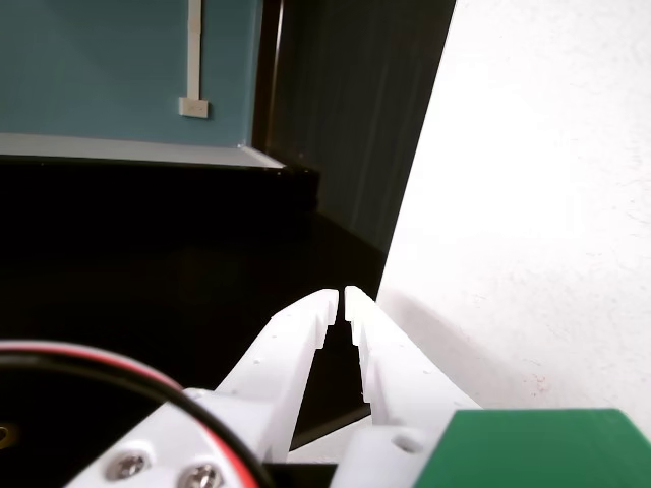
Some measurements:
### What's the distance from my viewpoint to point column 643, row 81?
4.3 inches

